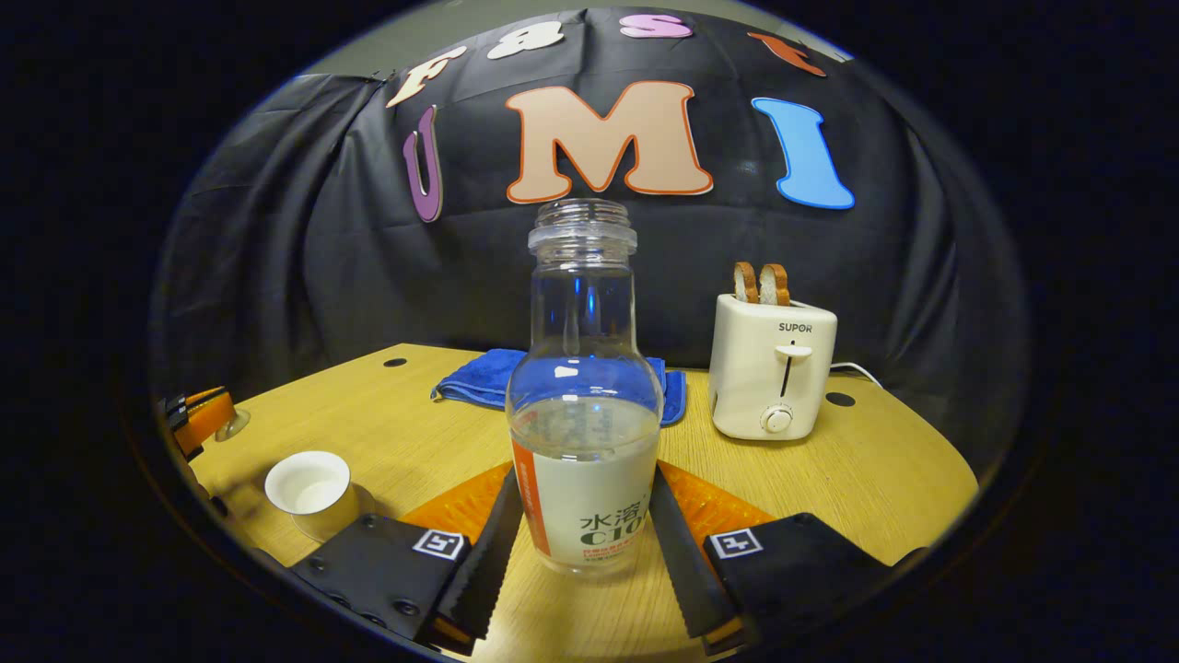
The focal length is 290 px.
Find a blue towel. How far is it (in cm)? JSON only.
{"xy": [476, 383], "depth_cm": 41.9}
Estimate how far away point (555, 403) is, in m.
0.090
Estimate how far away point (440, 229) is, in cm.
54.6
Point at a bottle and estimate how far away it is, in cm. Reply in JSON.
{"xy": [583, 408], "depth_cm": 8.9}
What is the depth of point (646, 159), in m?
0.405
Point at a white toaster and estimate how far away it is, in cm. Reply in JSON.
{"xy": [771, 339], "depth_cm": 24.1}
